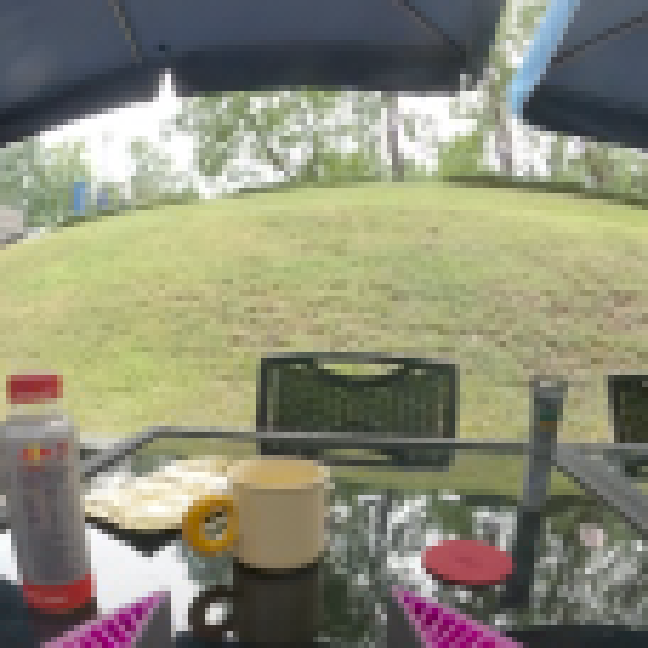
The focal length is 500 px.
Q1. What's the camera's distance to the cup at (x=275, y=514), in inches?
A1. Approximately 15.0 in.

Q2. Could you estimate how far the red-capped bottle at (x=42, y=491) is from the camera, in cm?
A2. Approximately 28.4 cm.

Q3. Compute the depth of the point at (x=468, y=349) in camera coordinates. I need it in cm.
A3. About 351.8 cm.

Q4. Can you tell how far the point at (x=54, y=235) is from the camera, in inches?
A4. Close to 206.4 in.

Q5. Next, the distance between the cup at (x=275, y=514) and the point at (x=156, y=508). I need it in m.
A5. About 0.188 m apart.

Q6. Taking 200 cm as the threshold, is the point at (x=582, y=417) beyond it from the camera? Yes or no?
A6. Yes

